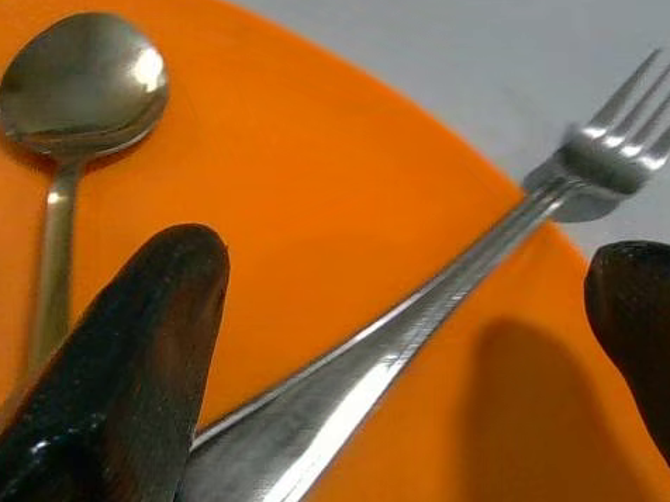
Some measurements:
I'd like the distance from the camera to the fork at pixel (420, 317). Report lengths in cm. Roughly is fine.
12 cm
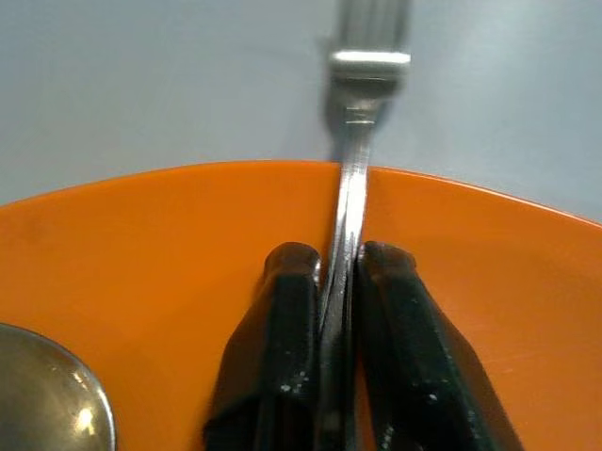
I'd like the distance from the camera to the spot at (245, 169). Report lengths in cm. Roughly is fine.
12 cm
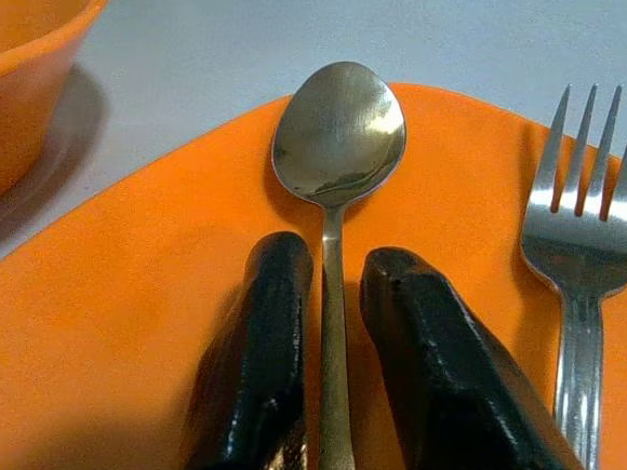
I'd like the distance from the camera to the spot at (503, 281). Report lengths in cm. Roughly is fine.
12 cm
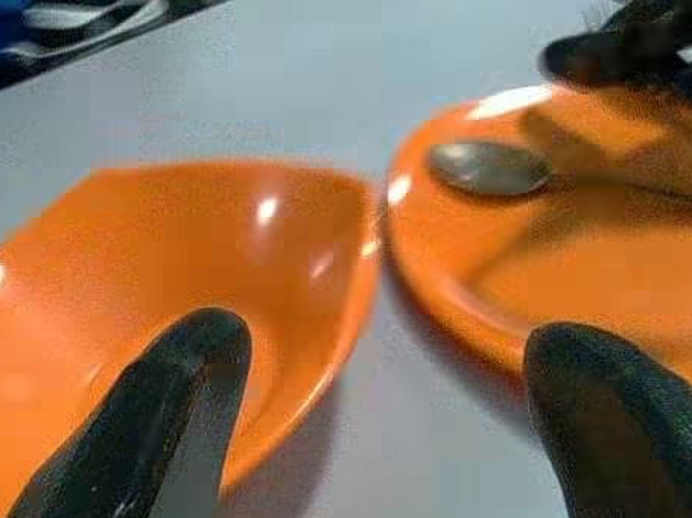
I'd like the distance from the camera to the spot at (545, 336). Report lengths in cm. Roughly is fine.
10 cm
